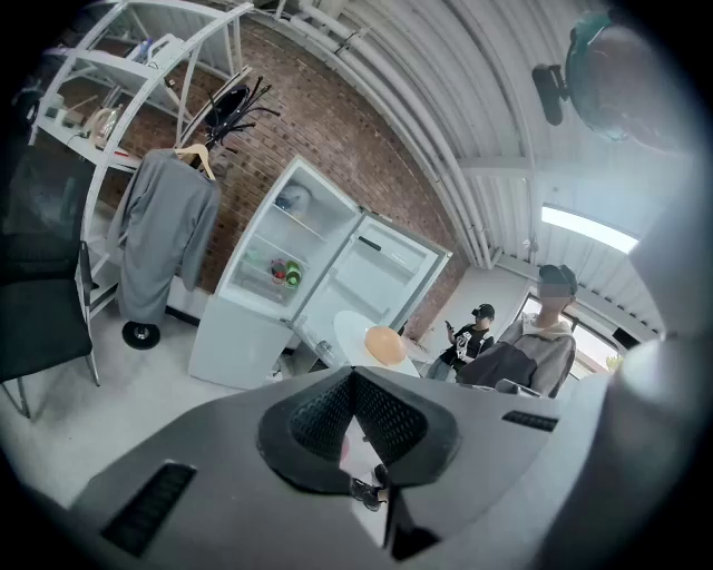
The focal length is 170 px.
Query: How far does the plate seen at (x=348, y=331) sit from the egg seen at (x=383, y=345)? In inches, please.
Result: 1.9
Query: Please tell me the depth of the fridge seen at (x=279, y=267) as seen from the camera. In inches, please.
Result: 37.6
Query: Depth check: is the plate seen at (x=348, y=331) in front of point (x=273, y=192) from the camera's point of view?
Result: Yes.
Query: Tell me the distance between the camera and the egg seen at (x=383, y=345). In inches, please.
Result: 7.8
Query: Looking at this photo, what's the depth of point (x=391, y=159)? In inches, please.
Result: 55.3
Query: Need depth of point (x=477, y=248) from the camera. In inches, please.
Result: 85.6
